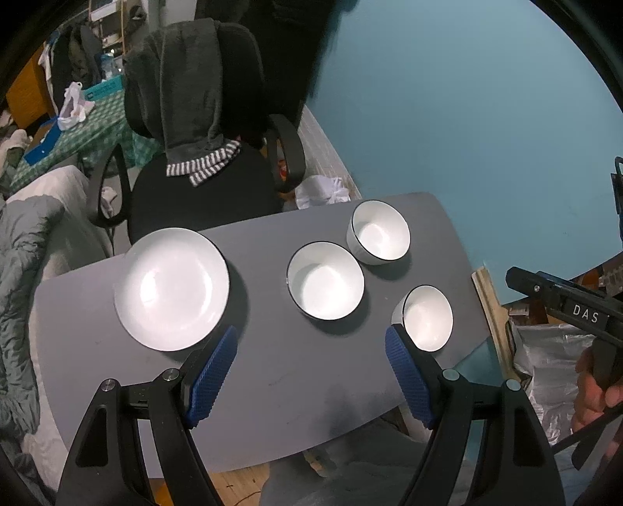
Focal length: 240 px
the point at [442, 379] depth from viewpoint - 6.9 centimeters
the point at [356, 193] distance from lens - 83.1 centimeters
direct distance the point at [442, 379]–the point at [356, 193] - 82.5 centimeters
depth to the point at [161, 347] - 24.2 centimeters
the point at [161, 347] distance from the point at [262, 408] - 15.8 centimeters
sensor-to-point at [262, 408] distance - 28.4 centimeters
